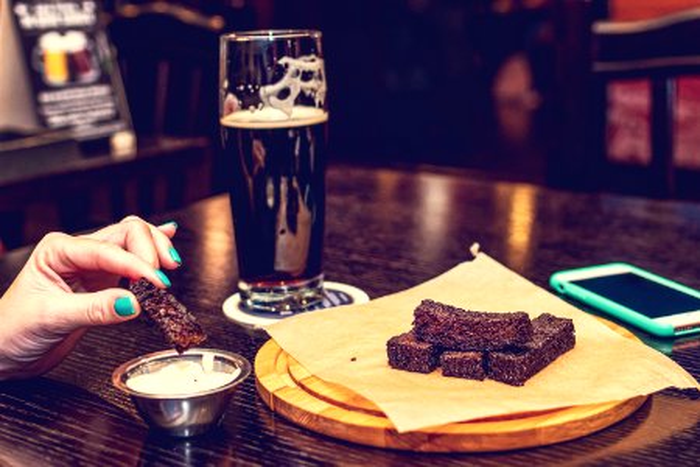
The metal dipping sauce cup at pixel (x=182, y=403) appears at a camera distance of 77.8 cm.
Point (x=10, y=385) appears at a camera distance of 88.3 cm.
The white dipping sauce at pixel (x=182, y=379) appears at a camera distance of 81.1 cm.
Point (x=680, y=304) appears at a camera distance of 97.6 cm.
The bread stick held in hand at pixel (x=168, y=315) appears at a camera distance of 80.8 cm.
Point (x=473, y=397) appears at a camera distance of 78.0 cm.
